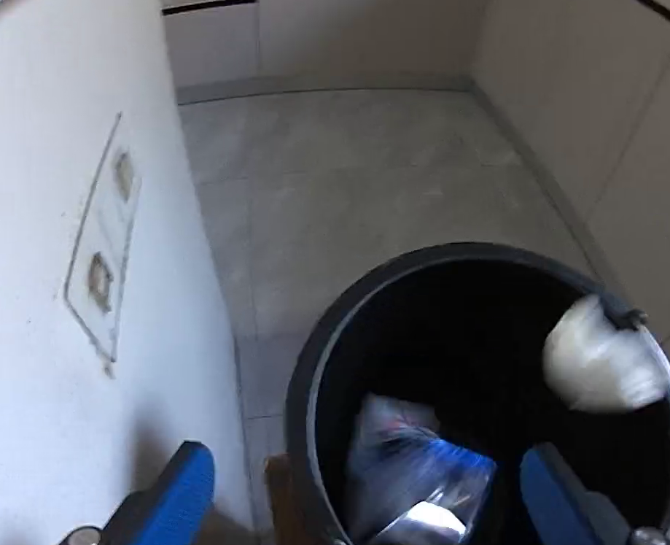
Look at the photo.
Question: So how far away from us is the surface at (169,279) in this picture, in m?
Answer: 0.450

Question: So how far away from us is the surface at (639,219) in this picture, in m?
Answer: 0.943

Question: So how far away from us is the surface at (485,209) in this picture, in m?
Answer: 1.308

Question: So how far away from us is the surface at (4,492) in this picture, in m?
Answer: 0.110

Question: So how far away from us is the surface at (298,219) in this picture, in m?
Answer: 1.238

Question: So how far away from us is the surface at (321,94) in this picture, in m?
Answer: 1.700

